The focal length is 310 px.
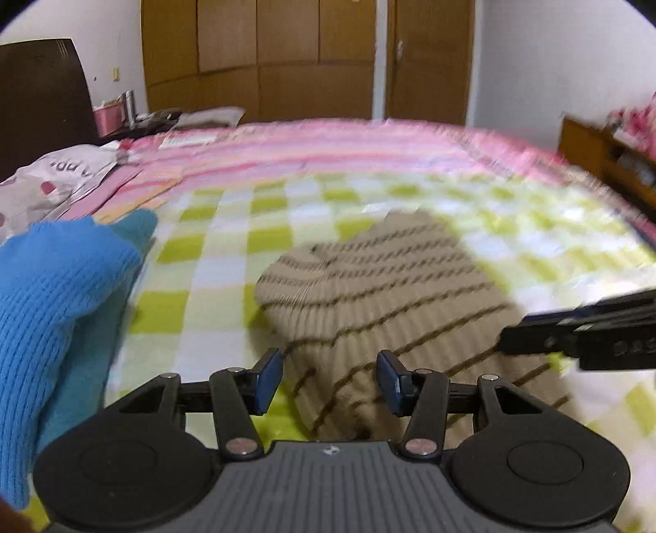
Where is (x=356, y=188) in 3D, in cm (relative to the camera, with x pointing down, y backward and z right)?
(-16.1, -49.6, 4.3)

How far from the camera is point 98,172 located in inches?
21.40

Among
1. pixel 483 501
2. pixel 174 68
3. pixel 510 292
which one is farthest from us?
pixel 174 68

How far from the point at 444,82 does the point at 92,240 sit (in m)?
3.223

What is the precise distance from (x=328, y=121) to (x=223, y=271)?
3.261 ft

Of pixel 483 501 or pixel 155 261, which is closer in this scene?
pixel 483 501

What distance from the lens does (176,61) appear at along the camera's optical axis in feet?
4.974

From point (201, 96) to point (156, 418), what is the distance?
2.335 m

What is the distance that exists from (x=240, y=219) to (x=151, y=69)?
215.6cm

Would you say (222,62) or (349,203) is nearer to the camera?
(349,203)

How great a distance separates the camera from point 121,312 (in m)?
0.243

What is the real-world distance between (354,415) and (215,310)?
0.173m

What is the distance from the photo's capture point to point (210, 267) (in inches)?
12.54

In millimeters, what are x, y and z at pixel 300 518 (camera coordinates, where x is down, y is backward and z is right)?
(39, -41, -5)

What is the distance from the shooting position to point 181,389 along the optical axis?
88mm

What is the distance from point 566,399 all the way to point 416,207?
0.338 metres

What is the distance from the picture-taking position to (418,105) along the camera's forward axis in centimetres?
251.8

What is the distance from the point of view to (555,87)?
57.82 inches

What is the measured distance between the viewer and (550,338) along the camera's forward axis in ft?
0.418

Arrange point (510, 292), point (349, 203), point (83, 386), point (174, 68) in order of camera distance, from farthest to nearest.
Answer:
point (174, 68) > point (349, 203) > point (510, 292) > point (83, 386)

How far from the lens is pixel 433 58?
2206 mm

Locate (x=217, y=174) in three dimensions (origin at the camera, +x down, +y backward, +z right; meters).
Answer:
(-0.244, -0.615, -0.251)
